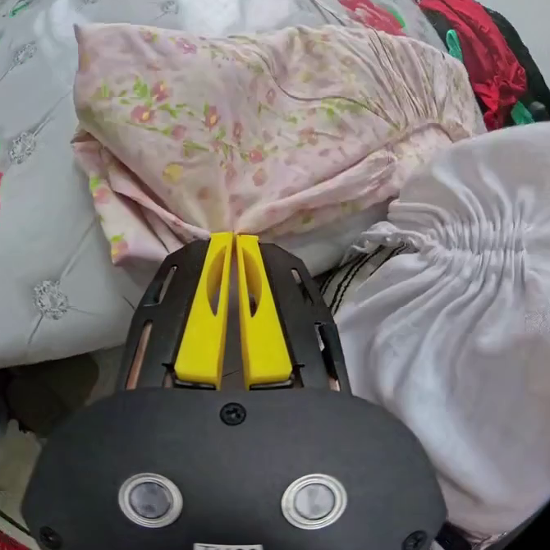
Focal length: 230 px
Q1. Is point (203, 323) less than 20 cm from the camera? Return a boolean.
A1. true

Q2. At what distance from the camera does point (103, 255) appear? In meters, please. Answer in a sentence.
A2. The distance between the lens and point (103, 255) is 0.131 m.

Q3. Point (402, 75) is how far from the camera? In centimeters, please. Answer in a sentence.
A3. Measured from the camera, point (402, 75) is 21.7 cm away.

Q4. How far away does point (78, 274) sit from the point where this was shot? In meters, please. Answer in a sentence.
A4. Point (78, 274) lies at roughly 0.125 m from the camera.

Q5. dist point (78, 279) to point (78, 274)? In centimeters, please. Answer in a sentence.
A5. Between point (78, 279) and point (78, 274), the distance is 0.4 cm.

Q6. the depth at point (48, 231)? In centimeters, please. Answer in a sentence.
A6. From the viewpoint of this photo, point (48, 231) is 11.2 cm away.

